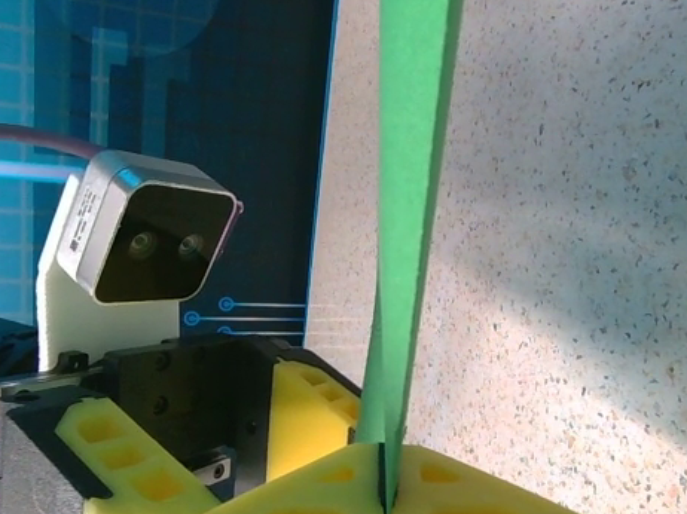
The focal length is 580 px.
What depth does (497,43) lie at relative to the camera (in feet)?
1.051

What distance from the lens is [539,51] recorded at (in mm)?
284

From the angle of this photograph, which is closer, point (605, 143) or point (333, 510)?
point (333, 510)

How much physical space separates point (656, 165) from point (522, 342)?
11.2cm

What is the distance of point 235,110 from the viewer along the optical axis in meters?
0.666

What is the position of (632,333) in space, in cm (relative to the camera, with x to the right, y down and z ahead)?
(11.2, 3.0, 21.8)

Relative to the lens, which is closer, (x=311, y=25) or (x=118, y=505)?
(x=118, y=505)

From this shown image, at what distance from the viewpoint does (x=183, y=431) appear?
21.1 centimetres

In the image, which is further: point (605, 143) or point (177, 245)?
point (605, 143)

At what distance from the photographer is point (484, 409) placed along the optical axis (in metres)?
0.316

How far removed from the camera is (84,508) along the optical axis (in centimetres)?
12.5

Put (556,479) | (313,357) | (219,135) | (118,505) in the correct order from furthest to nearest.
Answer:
1. (219,135)
2. (556,479)
3. (313,357)
4. (118,505)

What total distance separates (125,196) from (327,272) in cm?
45.2

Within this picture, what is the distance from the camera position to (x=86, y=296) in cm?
19.5

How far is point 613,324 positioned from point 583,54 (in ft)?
0.395

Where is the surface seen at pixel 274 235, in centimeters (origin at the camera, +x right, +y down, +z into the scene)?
(-8.2, -2.6, 70.6)

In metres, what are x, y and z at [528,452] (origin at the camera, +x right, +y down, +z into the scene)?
(0.090, 0.095, 0.277)

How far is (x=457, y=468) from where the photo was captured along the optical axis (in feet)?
0.259

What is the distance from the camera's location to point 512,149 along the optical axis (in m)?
0.303

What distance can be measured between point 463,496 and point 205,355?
0.514ft

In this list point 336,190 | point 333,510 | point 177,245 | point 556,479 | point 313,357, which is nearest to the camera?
point 333,510

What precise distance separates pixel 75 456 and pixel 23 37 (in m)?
0.589

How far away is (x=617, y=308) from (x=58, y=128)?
58.5cm
